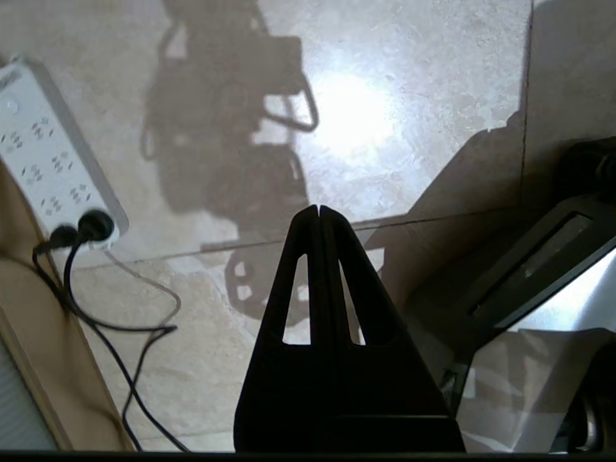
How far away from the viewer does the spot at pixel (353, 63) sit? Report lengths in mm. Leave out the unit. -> 475
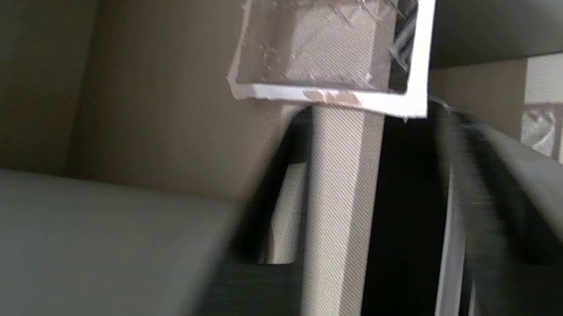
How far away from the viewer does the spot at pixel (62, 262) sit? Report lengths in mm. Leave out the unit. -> 195
